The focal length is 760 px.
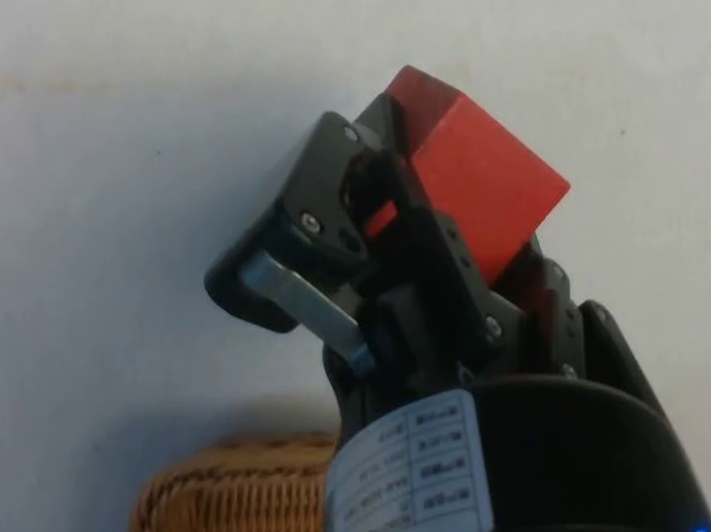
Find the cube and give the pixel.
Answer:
(476,182)

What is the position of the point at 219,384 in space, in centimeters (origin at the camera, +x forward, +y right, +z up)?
(39.4, -7.1, -6.2)

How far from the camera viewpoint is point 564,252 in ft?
1.36

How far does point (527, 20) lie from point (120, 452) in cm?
29.6

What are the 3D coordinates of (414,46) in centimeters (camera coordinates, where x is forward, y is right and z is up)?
(35.5, 2.7, 10.1)

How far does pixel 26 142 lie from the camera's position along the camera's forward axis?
328 mm

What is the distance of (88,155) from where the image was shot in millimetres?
336

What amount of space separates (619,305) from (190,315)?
24.1 centimetres

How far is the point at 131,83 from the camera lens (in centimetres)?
33.0

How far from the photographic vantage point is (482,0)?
0.35 metres

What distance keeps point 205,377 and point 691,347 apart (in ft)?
0.95

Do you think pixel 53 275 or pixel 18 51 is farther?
pixel 53 275

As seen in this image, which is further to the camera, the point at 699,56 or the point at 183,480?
the point at 699,56

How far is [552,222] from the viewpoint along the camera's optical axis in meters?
0.41

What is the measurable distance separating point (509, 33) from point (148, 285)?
0.686 ft

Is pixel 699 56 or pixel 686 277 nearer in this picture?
pixel 699 56

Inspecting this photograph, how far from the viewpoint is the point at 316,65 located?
346 mm

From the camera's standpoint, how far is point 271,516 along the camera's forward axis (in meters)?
0.42
